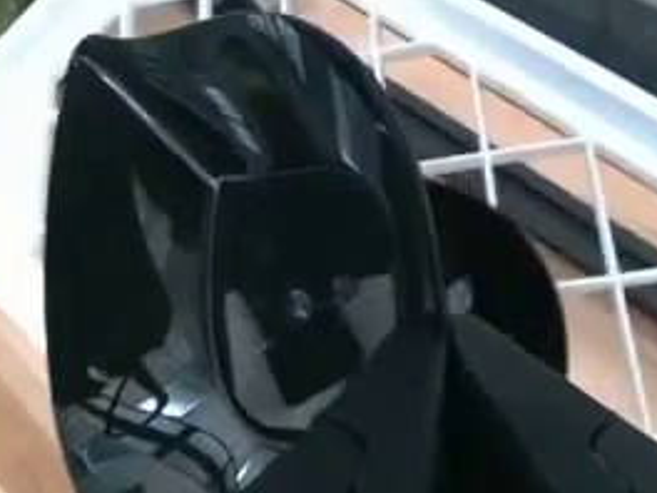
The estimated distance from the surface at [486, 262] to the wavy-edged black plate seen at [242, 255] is 3.8 cm.
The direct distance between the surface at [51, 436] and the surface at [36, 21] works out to 20.0 cm.
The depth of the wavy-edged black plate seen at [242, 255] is 12.2 cm.
